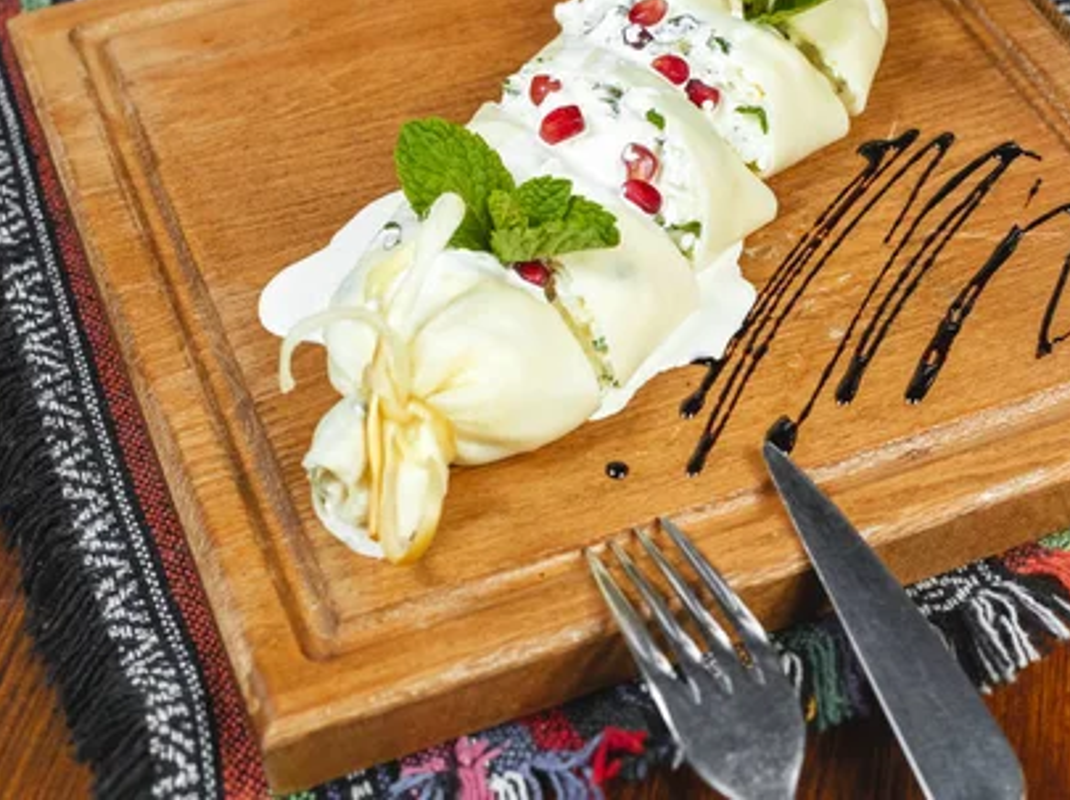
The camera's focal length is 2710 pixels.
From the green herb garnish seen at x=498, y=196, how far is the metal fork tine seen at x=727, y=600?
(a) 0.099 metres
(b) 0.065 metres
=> (a) 0.099 metres
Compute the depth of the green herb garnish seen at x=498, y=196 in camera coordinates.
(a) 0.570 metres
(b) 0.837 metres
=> (a) 0.570 metres
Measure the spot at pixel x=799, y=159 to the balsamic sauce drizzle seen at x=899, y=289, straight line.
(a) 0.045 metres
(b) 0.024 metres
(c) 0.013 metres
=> (a) 0.045 metres
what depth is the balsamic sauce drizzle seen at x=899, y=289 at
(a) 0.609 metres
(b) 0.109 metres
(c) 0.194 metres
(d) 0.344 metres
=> (a) 0.609 metres
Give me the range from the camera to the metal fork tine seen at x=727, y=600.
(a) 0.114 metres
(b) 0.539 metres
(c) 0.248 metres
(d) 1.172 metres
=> (b) 0.539 metres
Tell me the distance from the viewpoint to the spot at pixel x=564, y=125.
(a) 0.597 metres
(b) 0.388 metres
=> (a) 0.597 metres
